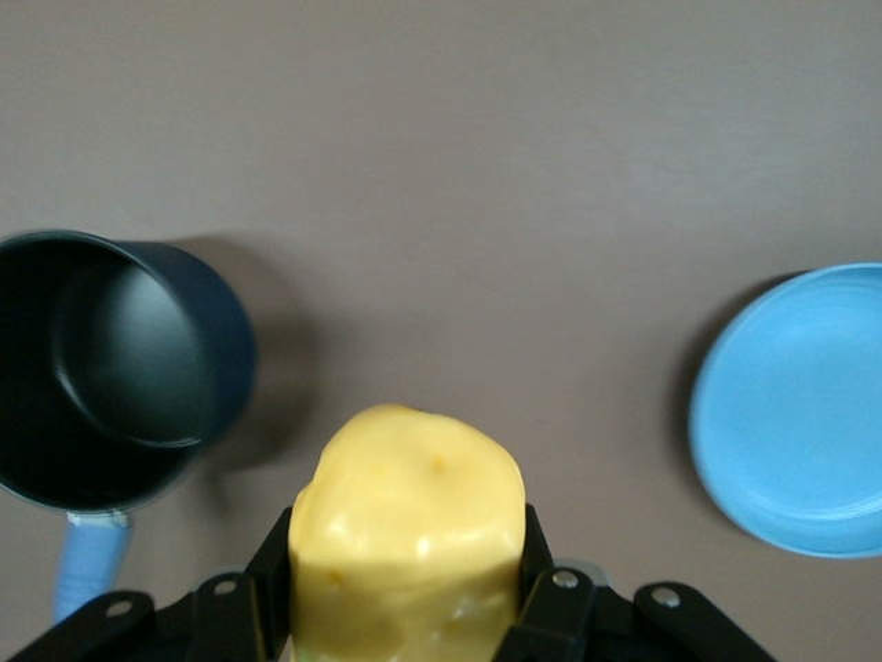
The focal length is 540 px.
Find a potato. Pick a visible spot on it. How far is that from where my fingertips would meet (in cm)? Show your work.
Where the fingertips would meet: pixel (409, 527), depth ≈ 16.4 cm
Potato: pixel (408, 530), depth ≈ 11.8 cm
Forward = object depth − fingertip depth = 11.8 − 16.4 = -4.6 cm
Right of the fingertips ≈ 0.3 cm
Down from the fingertips ≈ -1.6 cm
Distance = √(forward² + right² + down²) = √((-4.6)² + 0.3² + (-1.6)²) = 4.9 cm
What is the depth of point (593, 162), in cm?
34.9
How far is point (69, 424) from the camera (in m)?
0.382
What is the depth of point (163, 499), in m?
0.408
